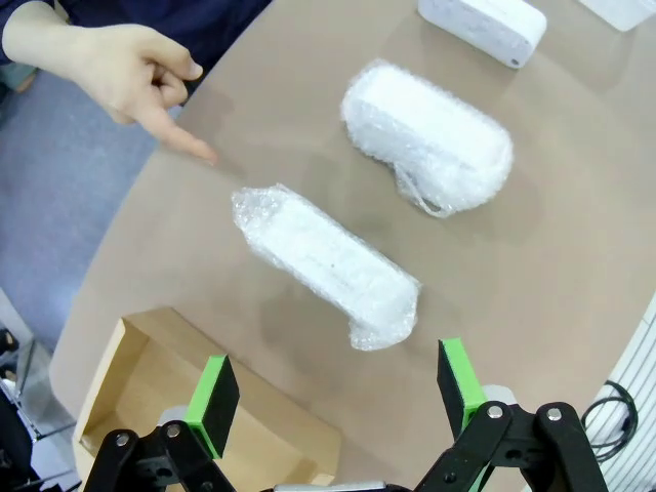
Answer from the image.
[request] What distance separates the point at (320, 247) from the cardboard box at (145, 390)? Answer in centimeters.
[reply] 29.3 cm.
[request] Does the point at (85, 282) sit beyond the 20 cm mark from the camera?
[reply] Yes.
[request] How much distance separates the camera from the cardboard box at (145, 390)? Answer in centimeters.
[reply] 39.3 cm.
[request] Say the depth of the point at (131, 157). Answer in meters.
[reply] 1.397 m.
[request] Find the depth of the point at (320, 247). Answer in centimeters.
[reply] 29.9 cm.
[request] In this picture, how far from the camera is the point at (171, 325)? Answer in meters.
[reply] 0.359 m.
